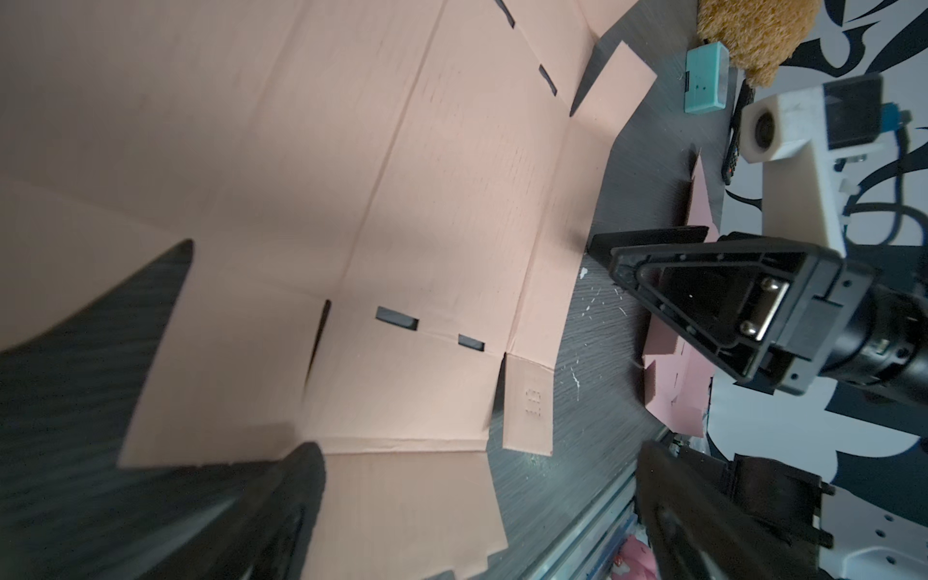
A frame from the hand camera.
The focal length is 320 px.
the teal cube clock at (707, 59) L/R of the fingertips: right
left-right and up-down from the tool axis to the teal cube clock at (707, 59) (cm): right 25, then up 13
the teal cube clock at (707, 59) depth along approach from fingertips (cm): 35
